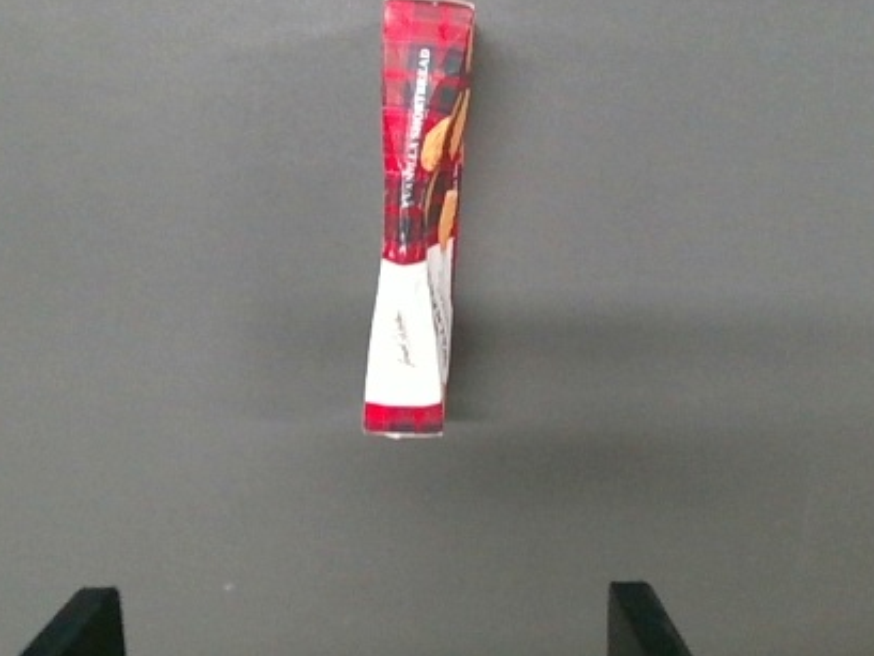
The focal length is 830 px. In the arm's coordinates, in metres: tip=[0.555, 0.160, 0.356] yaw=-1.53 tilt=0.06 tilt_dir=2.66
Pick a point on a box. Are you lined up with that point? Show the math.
Box: at (415, 214)
Where the gripper would land: (406, 327)
Error right in the image ≈ 0.005 m
Error up in the image ≈ 0.055 m
Image right, in the arm's axes = (cos(yaw), sin(yaw)) = (cos(-1.53), sin(-1.53)) = (0.041, -0.999)
Image up, in the arm's axes = (-sin(yaw), cos(yaw)) = (0.999, 0.041)
Move = error right · image right + error up · image up = 0.005 · (0.041, -0.999) + 0.055 · (0.999, 0.041) = (0.055, -0.003) m
New position = tip + move = (0.555, 0.160) + (0.055, -0.003) = (0.610, 0.157) m
Distance to move = √(0.055² + (-0.003)²) = 0.055 m
Lined up (within 0.02 m)? 0.055 ≥ 0.02, so no
